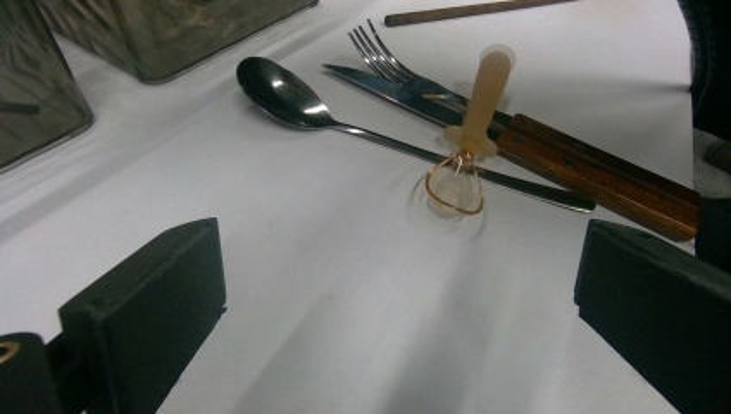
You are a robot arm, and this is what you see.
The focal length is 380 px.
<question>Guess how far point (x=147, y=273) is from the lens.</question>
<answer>approx. 6.3 cm</answer>
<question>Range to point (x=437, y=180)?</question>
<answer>approx. 17.8 cm</answer>
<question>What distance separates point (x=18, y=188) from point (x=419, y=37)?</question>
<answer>approx. 24.2 cm</answer>
